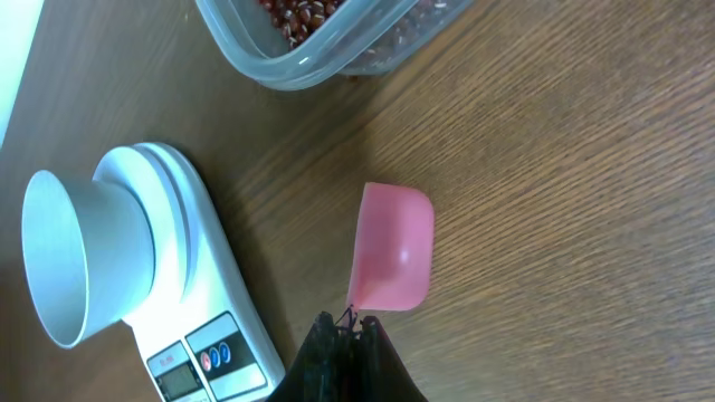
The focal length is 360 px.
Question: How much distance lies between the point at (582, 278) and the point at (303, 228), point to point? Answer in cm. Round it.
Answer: ~15cm.

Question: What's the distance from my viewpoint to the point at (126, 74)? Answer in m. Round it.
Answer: ~0.34m.

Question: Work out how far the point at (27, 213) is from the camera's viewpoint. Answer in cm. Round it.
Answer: ~27cm.

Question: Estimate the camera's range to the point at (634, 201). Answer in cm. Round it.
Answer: ~13cm.

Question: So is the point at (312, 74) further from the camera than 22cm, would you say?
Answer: No.

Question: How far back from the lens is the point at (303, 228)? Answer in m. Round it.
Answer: ~0.23m.

